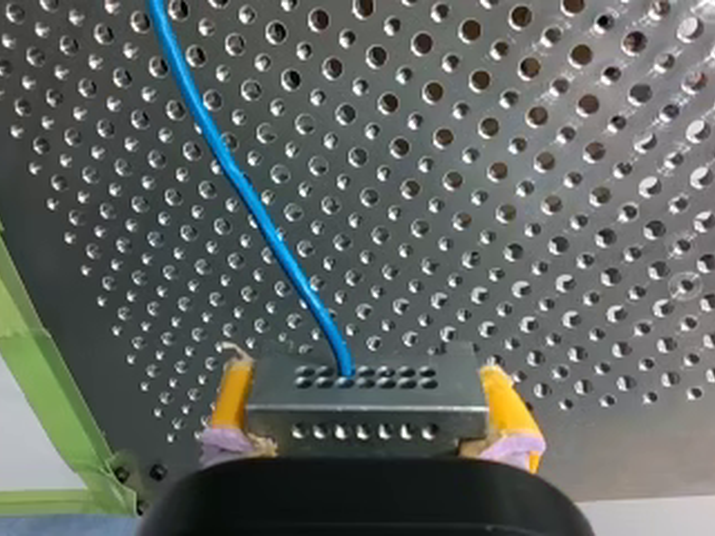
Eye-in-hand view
the connector seen at x=363, y=420 distance from viewpoint: 11.9 cm
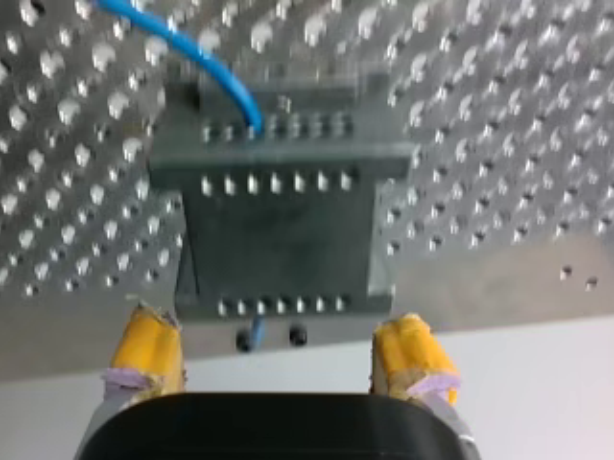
the surface at x=141, y=280 distance from viewpoint: 28.3 cm
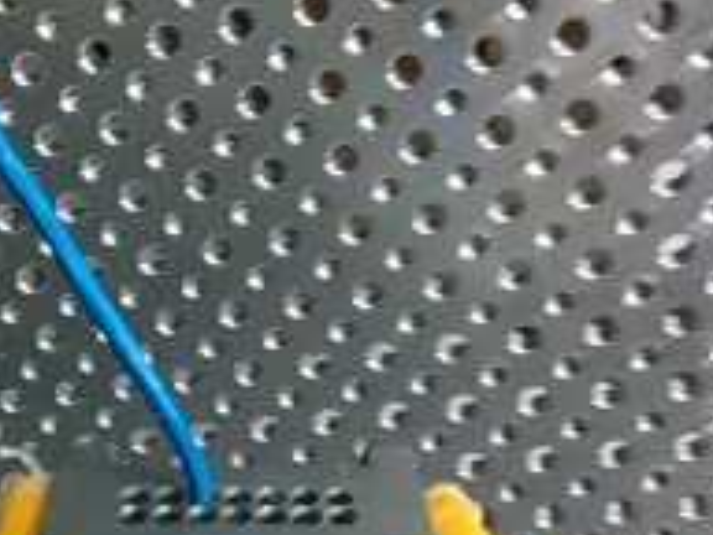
the surface at x=551, y=128 distance from viewpoint: 29.5 cm
